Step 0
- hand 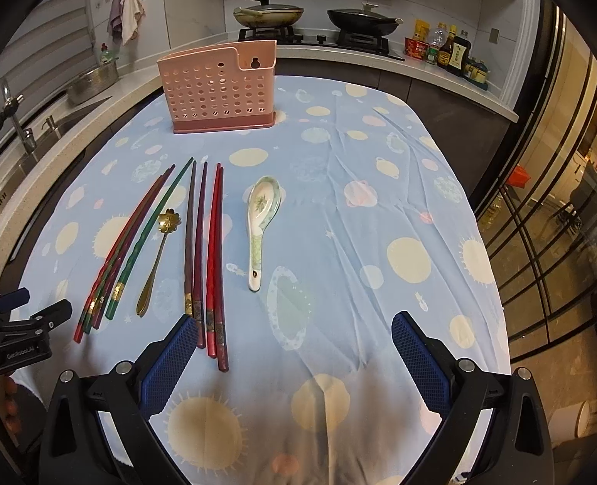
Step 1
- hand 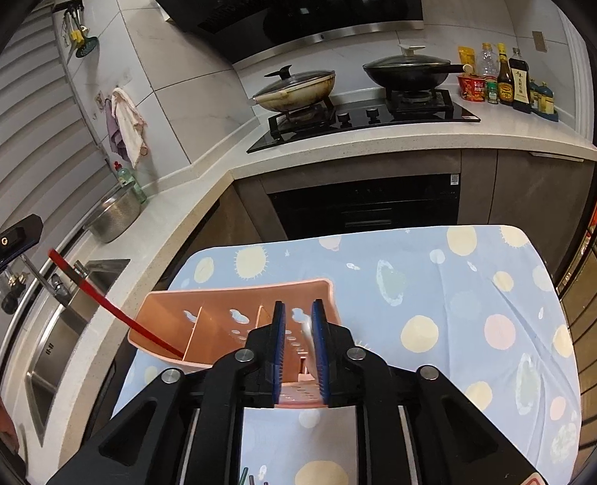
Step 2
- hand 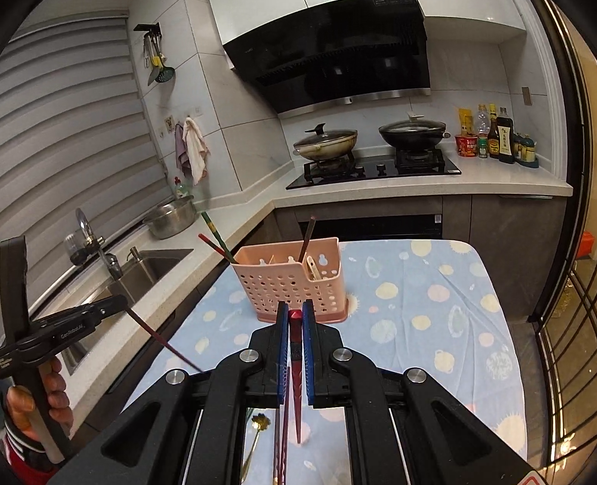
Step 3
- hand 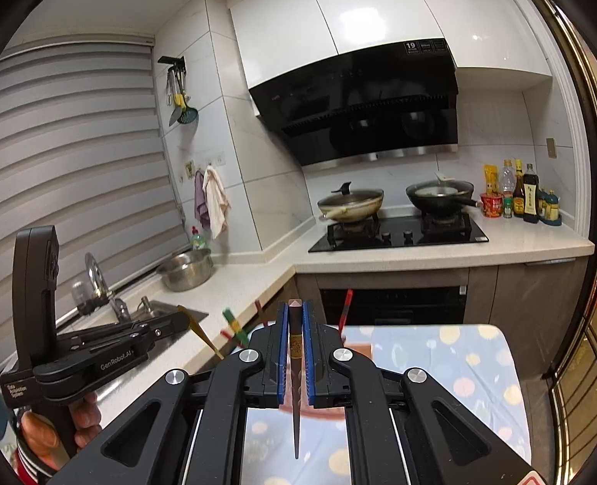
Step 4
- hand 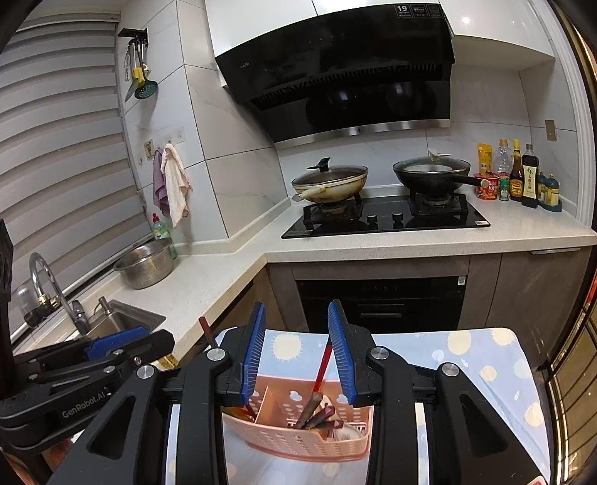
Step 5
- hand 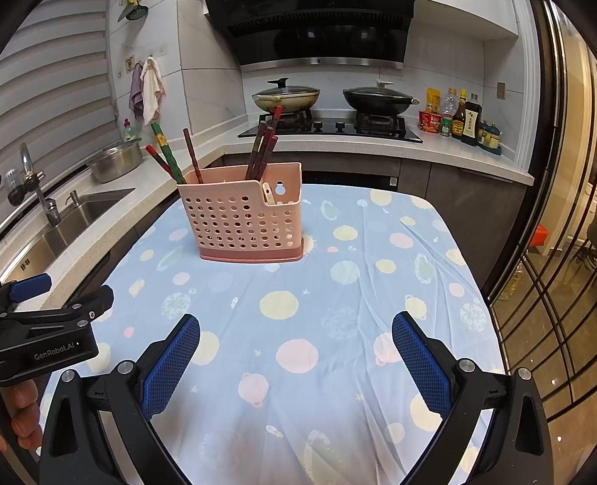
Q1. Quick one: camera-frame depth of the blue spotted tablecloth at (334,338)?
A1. Estimated at 27.4 cm.

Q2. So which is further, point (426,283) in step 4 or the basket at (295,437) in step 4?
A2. Point (426,283) in step 4 lies farther out.

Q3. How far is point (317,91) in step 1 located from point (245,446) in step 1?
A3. That's roughly 89.9 cm.

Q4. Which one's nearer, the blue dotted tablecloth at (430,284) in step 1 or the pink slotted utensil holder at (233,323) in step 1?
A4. Closer: the pink slotted utensil holder

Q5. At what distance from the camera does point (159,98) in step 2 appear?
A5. Close to 90.2 cm.

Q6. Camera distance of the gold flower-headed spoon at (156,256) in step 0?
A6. 21.3 cm, roughly.

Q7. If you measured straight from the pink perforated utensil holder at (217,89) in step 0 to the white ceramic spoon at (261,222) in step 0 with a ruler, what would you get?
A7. roughly 23.4 cm

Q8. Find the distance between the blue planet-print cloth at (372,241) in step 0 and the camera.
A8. The camera is 23.3 cm from the blue planet-print cloth at (372,241) in step 0.

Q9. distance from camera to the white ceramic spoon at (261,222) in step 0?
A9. 23.9 cm or so.

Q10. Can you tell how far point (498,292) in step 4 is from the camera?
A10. Roughly 57.5 cm from the viewpoint.

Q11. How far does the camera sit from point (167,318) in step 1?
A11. 21.4 cm or so.

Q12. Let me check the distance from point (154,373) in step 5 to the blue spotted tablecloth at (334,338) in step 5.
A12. ~24.1 cm

